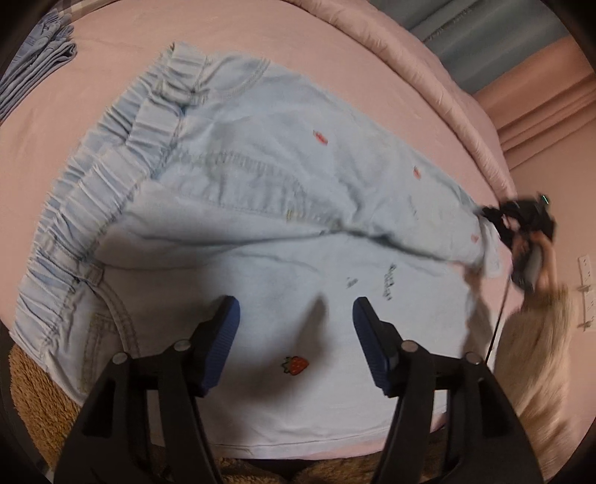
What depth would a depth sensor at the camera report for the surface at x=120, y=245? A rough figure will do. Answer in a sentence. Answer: From the look of it, the surface at x=120, y=245 is 9 centimeters from the camera.
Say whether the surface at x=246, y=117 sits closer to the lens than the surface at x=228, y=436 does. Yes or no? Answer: No
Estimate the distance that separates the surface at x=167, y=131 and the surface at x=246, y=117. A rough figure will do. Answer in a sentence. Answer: The segment joining the surface at x=167, y=131 and the surface at x=246, y=117 has a length of 6 centimeters.
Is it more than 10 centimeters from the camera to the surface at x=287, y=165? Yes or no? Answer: Yes
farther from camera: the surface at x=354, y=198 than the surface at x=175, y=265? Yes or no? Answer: Yes
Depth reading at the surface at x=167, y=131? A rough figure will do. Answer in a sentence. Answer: The surface at x=167, y=131 is at a depth of 11 centimeters.
